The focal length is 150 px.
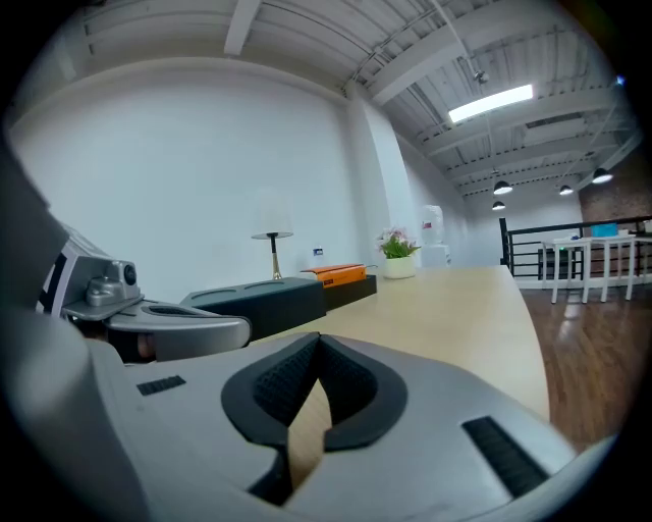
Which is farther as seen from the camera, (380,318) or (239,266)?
(239,266)

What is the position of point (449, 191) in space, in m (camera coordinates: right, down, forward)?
(3.129, -1.743, 3.108)

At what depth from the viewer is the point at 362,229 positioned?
130.0 centimetres

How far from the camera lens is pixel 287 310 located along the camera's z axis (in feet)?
0.749

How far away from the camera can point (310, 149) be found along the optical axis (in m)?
1.050

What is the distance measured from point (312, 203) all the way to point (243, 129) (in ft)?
2.333

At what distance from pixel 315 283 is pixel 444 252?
5.193ft

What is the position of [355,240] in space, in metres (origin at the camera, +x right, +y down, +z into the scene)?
(0.234, -0.161, 1.249)

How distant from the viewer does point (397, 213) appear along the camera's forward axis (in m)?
1.223

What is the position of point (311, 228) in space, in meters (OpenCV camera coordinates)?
(-0.106, -0.212, 1.042)

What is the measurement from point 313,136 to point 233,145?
64.2 centimetres

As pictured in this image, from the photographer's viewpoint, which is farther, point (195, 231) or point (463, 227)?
point (463, 227)

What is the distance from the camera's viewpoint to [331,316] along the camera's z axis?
0.876 feet

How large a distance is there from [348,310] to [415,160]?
2951mm

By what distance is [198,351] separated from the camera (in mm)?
81

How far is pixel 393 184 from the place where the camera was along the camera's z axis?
1234 millimetres

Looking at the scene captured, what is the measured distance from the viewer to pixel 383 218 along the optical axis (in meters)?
1.197

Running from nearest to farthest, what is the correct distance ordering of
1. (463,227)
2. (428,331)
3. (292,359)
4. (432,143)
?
(292,359) → (428,331) → (432,143) → (463,227)

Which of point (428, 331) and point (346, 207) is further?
point (346, 207)

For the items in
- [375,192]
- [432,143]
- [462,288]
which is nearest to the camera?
[462,288]

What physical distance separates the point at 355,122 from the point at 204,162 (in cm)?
141.0

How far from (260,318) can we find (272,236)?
40.4 centimetres

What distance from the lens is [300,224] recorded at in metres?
0.997
